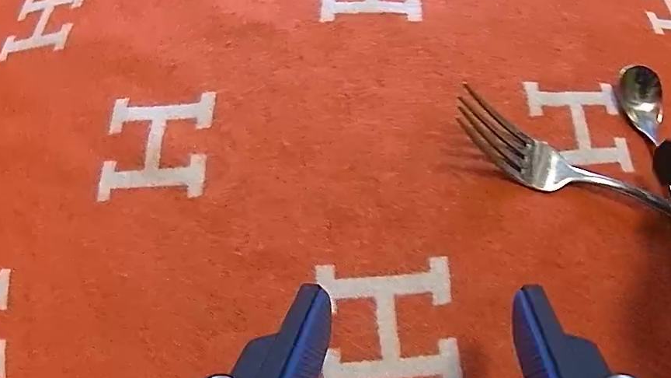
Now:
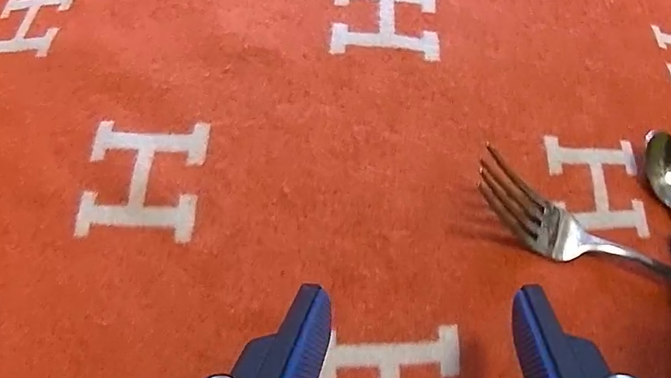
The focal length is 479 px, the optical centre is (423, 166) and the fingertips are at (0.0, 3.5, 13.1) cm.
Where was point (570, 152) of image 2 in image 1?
[550, 96]
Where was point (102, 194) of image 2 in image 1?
[120, 162]
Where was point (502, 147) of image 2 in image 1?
[483, 92]
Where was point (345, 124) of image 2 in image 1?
[337, 82]
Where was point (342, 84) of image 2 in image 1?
[333, 48]
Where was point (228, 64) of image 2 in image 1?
[229, 40]
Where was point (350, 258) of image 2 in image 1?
[345, 200]
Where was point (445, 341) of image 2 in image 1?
[436, 271]
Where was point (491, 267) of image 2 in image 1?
[477, 202]
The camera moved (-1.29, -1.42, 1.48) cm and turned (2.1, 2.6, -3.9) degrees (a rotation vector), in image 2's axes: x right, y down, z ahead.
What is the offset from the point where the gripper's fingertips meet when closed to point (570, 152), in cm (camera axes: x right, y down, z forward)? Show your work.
Match in image 1: (550, 96)
Lens distortion: small
Corrected for the turn = (550, 96) rotated by (-2.1, -2.6, 3.9) degrees = (530, 122)
Shift in x = 530 - 570 = -40 px
Pixels from centre = 530 - 423 = 107 px
Depth = (focal length × move right - pixels from centre × move ahead) / shift = (479 × (-1.29) - 107 × 1.48) / (-40) = (-617.91 - 158.36) / (-40) = -776.27 / (-40) = 19.4 cm
Right of the camera ≈ 6.2 cm
Down from the camera ≈ -0.5 cm
Offset = (right, down, depth) - fingertips = (6.2, -0.5, 19.4) - (0.0, 3.5, 13.1) = (6.2, -4.0, 6.3) cm
Would the fingertips close on that exact spot? no
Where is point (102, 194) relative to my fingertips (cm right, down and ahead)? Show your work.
Match in image 1: (120, 162)
Lens distortion: too large to triangulate
Depth ≈ 14.2 cm
Right of the camera ≈ -11.4 cm
Down from the camera ≈ 1.0 cm
Offset = (right, down, depth) - fingertips = (-11.4, 1.0, 14.2) - (0.0, 3.5, 13.1) = (-11.4, -2.5, 1.1) cm
Would the fingertips close on that exact spot? no
